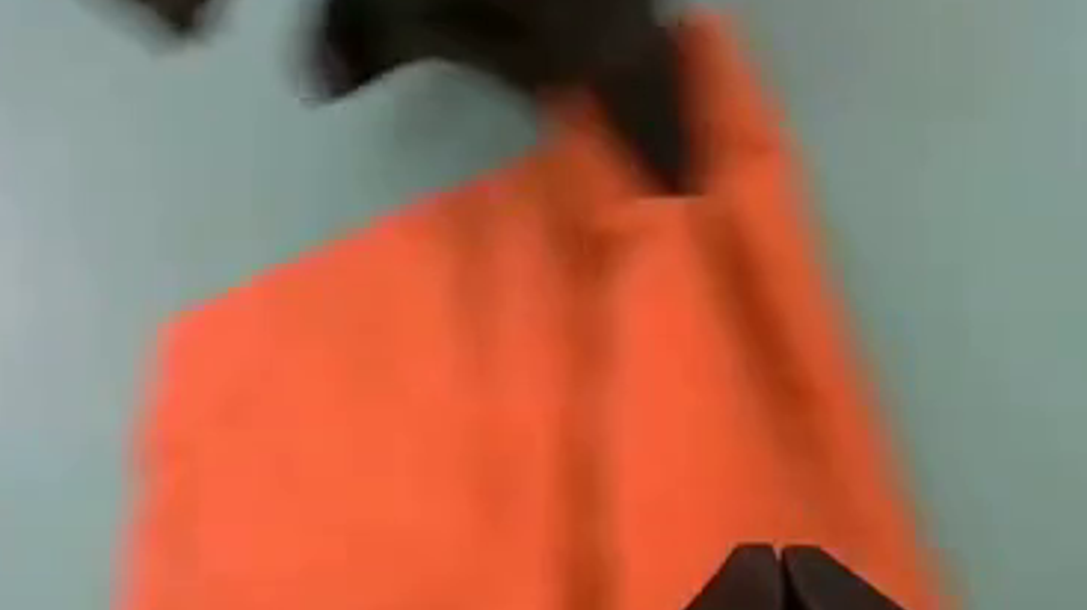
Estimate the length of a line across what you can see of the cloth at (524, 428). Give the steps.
Real size: about 21.2 cm
Opposite edges: (124, 576), (835, 314)
Size in the image = sqrt((835 - 124)^2 + (576 - 314)^2) = 758 px
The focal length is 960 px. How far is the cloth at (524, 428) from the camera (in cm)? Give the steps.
Distance from the camera = focal length * real size / size in the image = 960 * 21.2 / 758 = 26.8 cm
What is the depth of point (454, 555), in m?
0.240
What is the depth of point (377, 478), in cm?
25.9
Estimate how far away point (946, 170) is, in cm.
25.4
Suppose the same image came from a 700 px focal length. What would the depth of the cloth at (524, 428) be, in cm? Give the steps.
Distance from the camera = focal length * real size / size in the image = 700 * 21.2 / 758 = 19.6 cm
